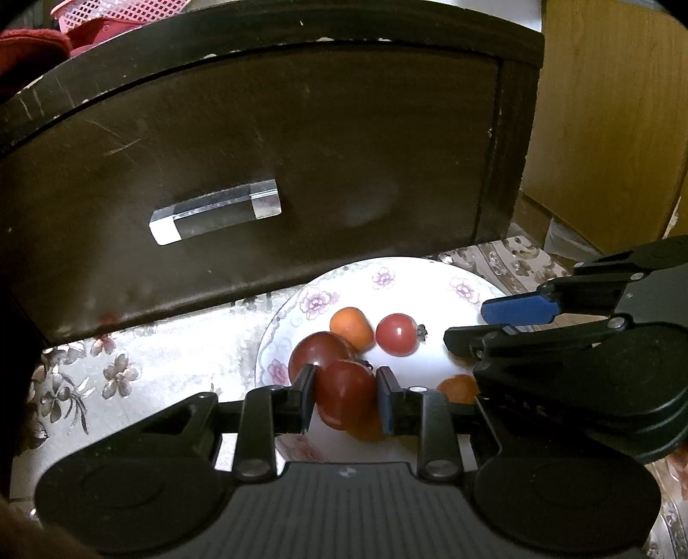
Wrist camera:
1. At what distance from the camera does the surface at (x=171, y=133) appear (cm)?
15.6 cm
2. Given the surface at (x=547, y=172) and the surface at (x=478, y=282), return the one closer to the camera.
the surface at (x=478, y=282)
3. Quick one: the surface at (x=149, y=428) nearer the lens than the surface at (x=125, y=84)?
yes
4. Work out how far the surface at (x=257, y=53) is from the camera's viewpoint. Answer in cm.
14.0 cm
